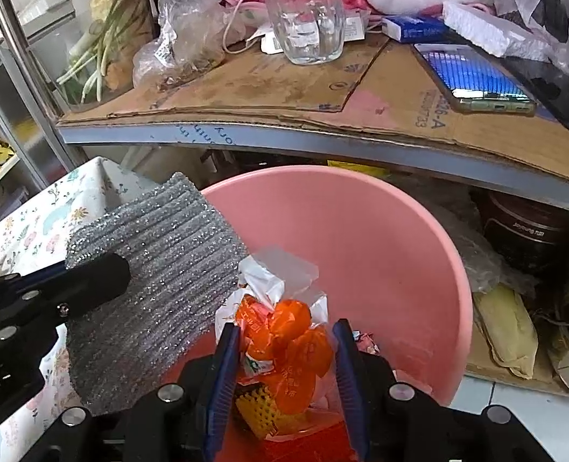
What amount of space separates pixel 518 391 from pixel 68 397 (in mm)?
692

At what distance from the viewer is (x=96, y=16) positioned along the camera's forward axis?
0.357 meters

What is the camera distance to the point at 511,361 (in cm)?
39.1

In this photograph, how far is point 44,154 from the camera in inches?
31.94

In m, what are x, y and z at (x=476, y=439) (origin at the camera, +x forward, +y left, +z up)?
(0.059, -0.047, -0.051)

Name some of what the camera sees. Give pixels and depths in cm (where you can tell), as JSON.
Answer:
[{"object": "red packet", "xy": [306, 444]}, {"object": "pink basin", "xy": [393, 240], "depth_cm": 21.7}, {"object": "silver glittery scouring cloth", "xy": [160, 267], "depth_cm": 15.3}]

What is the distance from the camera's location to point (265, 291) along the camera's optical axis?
0.125 meters

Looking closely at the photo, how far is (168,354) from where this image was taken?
5.65 inches

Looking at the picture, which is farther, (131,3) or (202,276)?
(131,3)

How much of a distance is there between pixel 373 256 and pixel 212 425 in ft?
0.640

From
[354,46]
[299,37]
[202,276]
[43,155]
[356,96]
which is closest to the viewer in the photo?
[202,276]

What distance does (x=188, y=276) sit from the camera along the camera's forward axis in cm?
16.3

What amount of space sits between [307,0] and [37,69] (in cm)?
49.3

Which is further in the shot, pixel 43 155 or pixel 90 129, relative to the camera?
pixel 43 155

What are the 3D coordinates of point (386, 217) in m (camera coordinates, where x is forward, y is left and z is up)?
(0.215, -0.068, 0.009)

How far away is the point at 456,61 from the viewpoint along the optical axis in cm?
25.7

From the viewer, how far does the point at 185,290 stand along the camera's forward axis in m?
0.160
